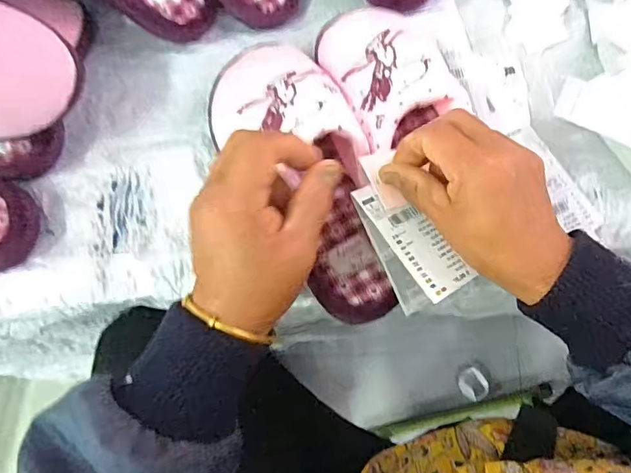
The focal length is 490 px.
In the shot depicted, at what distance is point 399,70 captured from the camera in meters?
0.373

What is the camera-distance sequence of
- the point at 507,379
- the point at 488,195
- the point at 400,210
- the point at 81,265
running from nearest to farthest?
the point at 488,195 < the point at 400,210 < the point at 81,265 < the point at 507,379

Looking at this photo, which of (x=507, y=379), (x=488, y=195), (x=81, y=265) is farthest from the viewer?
(x=507, y=379)

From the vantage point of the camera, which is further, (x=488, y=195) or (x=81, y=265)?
(x=81, y=265)

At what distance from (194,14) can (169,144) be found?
11.9 cm

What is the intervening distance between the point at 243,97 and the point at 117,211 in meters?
0.138

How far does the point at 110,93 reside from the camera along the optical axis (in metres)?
0.466

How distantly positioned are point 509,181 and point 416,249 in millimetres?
78

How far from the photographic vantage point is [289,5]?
466mm

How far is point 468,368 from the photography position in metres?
0.842

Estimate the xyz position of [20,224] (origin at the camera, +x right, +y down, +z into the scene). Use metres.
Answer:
(-0.216, -0.009, 0.417)

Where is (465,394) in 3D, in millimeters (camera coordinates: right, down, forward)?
(269, 279, 835)

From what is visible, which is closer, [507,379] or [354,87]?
[354,87]

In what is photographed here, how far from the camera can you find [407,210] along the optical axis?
33.4 cm

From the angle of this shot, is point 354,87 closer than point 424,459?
No

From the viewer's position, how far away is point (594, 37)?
413 mm

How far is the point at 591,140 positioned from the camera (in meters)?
0.393

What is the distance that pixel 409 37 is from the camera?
0.376 metres

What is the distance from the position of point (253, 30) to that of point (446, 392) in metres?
0.681

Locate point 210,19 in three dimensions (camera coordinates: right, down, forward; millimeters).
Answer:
(-90, -197, 466)

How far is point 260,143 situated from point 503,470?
0.789ft

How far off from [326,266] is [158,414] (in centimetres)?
14.4

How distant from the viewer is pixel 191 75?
1.523ft
